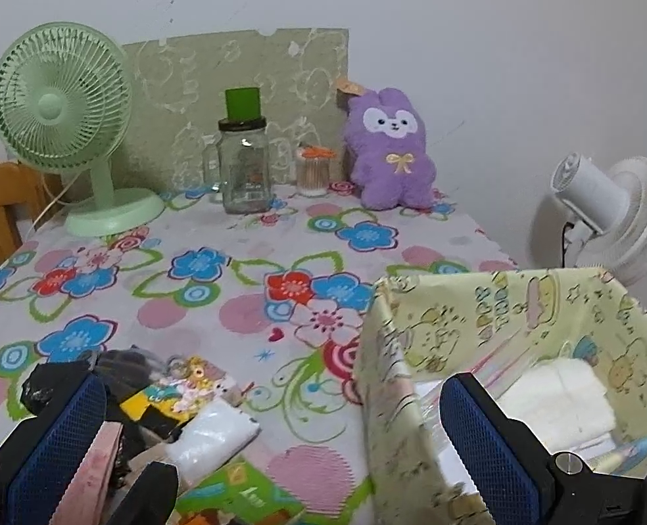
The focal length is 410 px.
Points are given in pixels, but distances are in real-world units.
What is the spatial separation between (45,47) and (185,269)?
343 millimetres

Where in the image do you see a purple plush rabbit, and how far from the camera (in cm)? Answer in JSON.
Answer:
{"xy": [390, 149], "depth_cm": 59.6}

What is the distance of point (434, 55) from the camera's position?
648mm

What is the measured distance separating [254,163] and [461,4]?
0.489 m

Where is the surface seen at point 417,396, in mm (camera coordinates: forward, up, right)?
(164, -57, 41)

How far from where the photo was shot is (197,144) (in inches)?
26.49

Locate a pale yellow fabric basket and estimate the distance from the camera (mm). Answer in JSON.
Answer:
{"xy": [407, 435], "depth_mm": 153}

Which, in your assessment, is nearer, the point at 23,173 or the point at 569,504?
the point at 569,504

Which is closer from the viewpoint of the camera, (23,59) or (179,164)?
(23,59)

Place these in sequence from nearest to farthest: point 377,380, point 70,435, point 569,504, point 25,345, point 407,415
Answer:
1. point 569,504
2. point 70,435
3. point 407,415
4. point 377,380
5. point 25,345

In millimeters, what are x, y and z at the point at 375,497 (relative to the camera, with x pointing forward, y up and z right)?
(215, -141, 35)

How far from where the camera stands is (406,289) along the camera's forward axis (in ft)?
0.804

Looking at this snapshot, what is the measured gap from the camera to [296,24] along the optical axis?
23.56 inches

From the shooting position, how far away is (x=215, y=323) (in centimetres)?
36.4

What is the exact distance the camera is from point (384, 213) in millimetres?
601

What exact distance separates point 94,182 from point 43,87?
198 mm

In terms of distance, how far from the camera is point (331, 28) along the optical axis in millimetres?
608

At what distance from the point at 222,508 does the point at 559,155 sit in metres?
0.898

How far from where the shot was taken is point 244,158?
0.558 meters
